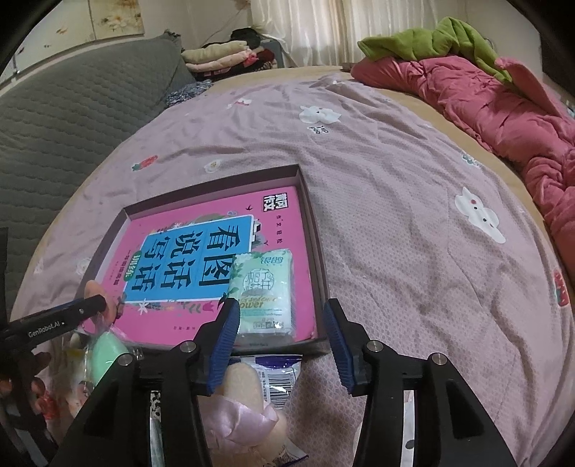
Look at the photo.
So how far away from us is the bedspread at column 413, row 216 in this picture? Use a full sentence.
Along the camera's viewing axis, the bedspread at column 413, row 216 is 8.7 inches out.

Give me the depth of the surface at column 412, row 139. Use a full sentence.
The surface at column 412, row 139 has a depth from the camera of 13.1 inches.

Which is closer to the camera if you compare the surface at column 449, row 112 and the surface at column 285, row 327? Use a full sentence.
Of the surface at column 449, row 112 and the surface at column 285, row 327, the camera is closer to the surface at column 285, row 327.

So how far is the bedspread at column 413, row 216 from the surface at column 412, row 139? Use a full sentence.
distance from the bedspread at column 413, row 216 to the surface at column 412, row 139 is roughly 8.7 inches

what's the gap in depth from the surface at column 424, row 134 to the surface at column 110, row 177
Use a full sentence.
Relative to the surface at column 424, row 134, the surface at column 110, row 177 is further back by 3.7 inches.

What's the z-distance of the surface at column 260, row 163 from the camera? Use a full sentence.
The depth of the surface at column 260, row 163 is 13.1 inches.

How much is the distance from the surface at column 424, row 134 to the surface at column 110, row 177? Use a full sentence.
The Euclidean distance from the surface at column 424, row 134 to the surface at column 110, row 177 measures 29.7 inches.

